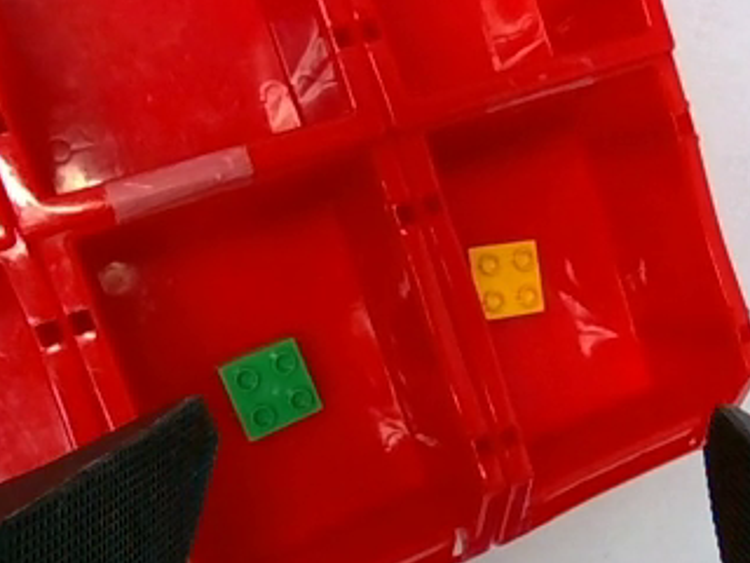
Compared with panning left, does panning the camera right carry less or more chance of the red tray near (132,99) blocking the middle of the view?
less

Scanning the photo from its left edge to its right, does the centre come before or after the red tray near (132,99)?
after

